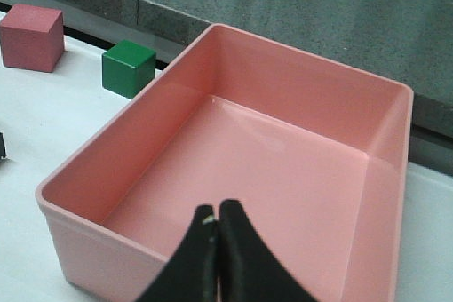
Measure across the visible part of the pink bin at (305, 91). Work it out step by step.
Physical size ≈ 25.7 cm
Edge pixels: (74, 153), (403, 195)
Size in pixels = √((403 - 74)² + (195 - 153)²) = 332 px
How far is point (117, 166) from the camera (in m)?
0.388
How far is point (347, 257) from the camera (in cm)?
41.3
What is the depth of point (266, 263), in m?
0.082
